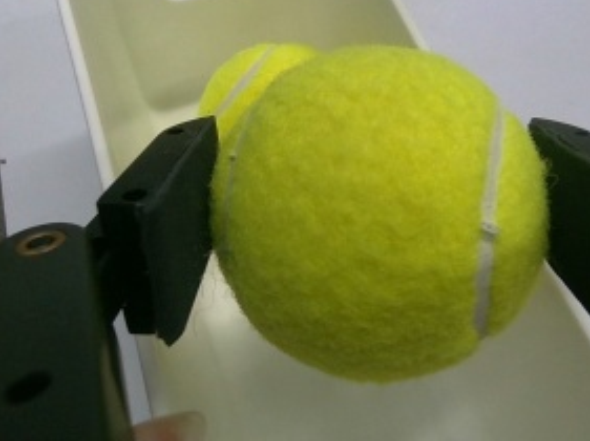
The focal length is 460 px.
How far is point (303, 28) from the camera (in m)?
0.209
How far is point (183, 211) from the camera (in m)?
0.079
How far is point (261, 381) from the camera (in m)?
0.179
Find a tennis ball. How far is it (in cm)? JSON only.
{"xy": [381, 187], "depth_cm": 6.0}
